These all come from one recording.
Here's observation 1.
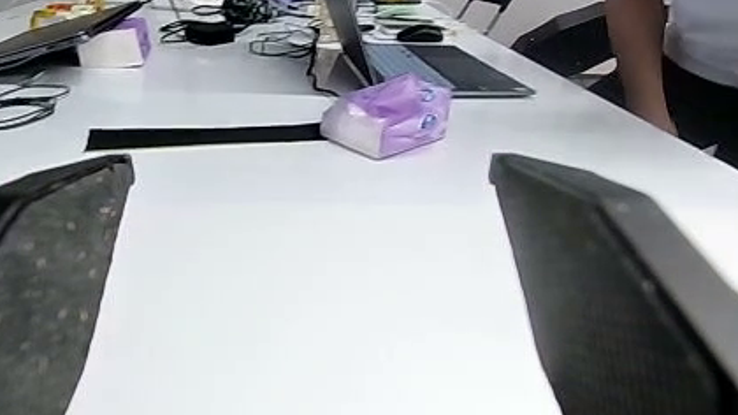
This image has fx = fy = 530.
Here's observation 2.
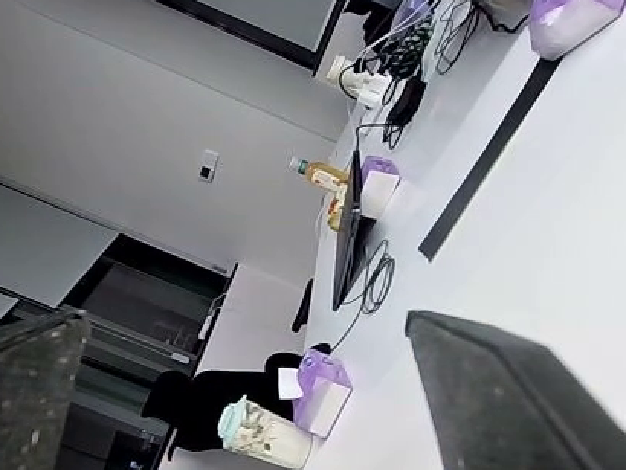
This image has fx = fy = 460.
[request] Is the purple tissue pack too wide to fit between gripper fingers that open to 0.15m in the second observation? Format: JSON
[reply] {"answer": false}
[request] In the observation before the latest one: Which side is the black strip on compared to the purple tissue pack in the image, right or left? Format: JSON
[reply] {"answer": "left"}
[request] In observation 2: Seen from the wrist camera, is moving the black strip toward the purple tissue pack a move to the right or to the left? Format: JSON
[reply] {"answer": "left"}
